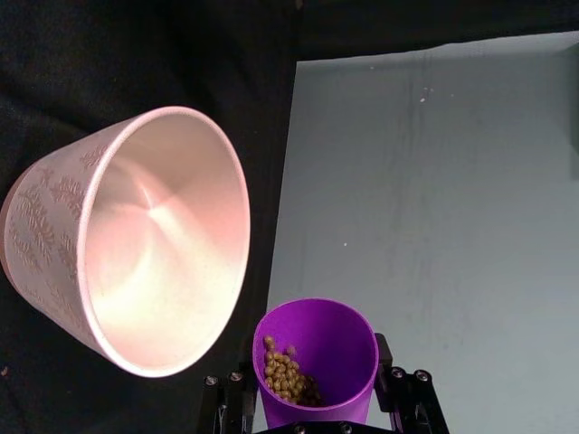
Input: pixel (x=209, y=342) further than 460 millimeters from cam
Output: No
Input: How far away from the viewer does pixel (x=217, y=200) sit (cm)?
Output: Roughly 24.1 centimeters.
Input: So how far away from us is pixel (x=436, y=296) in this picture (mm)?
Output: 677 millimeters.
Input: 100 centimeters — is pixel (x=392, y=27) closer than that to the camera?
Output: Yes
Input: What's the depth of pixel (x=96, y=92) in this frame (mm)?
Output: Pixel (x=96, y=92) sits about 221 millimeters away.
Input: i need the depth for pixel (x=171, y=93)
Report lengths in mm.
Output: Roughly 282 millimeters.
